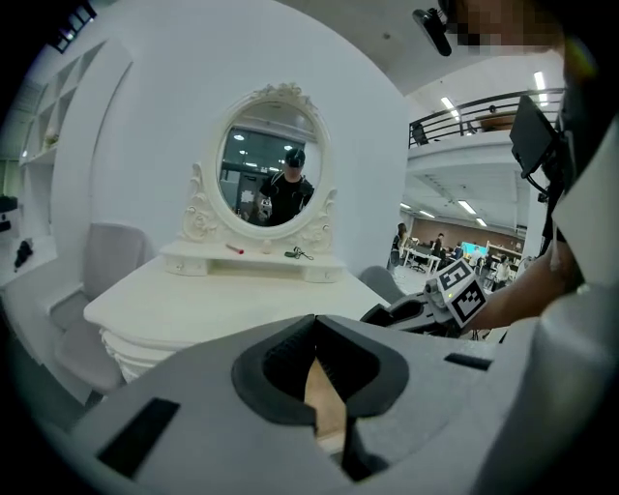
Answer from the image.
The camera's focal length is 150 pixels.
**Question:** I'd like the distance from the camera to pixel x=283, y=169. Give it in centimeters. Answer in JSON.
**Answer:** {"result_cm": 59.6}

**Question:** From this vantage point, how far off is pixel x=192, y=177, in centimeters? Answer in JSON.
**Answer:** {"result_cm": 45.0}

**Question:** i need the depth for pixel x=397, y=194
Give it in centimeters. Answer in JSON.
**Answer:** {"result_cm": 83.9}

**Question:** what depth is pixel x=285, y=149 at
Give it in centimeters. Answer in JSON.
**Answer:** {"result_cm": 57.2}

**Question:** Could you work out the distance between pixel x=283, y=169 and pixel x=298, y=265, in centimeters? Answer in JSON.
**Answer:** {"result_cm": 41.9}

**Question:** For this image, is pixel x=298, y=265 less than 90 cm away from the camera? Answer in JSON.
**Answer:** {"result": true}

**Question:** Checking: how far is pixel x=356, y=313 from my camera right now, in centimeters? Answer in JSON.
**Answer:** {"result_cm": 43.8}

